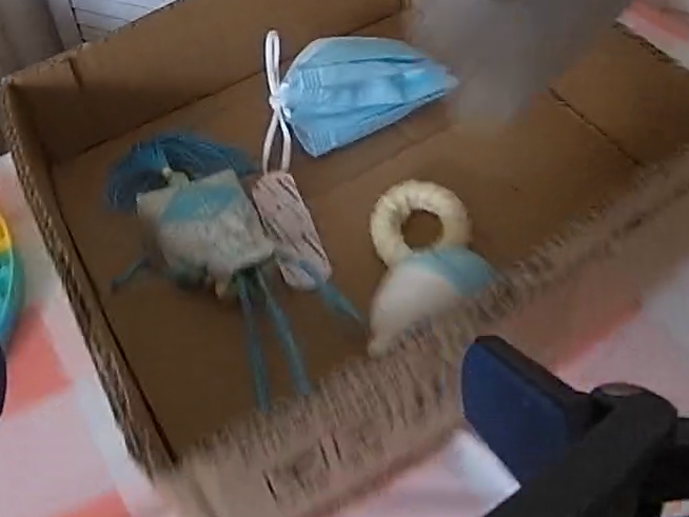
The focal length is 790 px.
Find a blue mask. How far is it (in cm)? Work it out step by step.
Location: (339, 91)
Endpoints: (270, 92), (431, 101)
Size in pixels = √((431 - 270)² + (101 - 92)²) = 161 px
Real size ≈ 8.1 cm
Distance from the camera = focal length · real size / size in pixels = 790 · 8.1 / 161 = 39.7 cm
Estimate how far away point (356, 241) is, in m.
0.336
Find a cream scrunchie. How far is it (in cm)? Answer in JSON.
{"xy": [404, 199], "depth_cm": 33.6}
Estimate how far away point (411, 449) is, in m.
0.260
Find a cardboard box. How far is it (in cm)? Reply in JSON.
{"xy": [621, 123], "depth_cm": 33.4}
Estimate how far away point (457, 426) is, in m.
0.270
